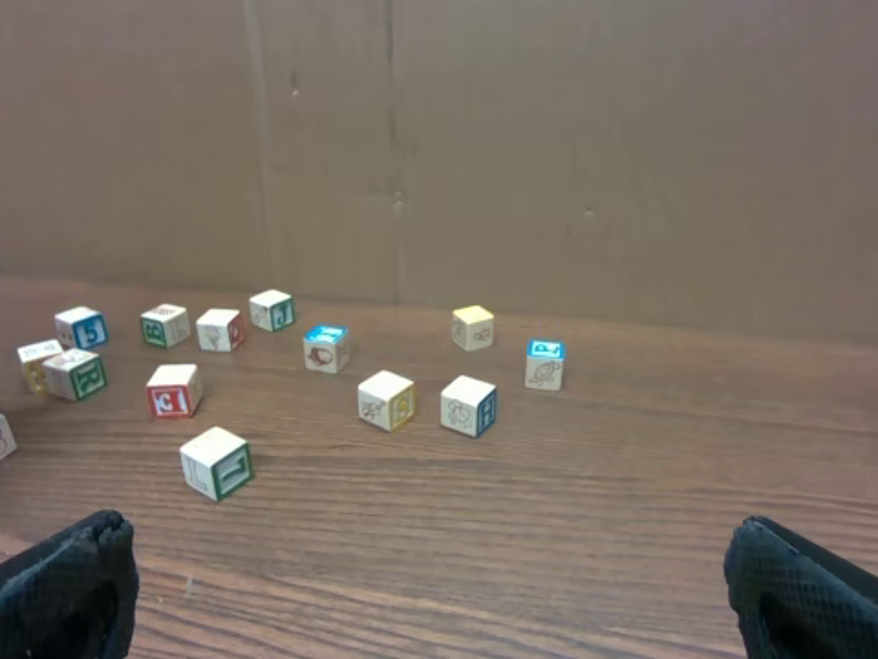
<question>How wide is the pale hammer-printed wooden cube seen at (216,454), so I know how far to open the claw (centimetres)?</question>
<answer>~4.4 centimetres.</answer>
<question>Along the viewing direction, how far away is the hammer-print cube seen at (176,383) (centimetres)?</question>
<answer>~44.2 centimetres.</answer>
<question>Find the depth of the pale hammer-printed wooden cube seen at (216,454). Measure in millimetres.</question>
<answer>~365 millimetres.</answer>
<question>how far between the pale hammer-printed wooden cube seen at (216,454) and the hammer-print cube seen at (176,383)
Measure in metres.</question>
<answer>~0.104 metres.</answer>
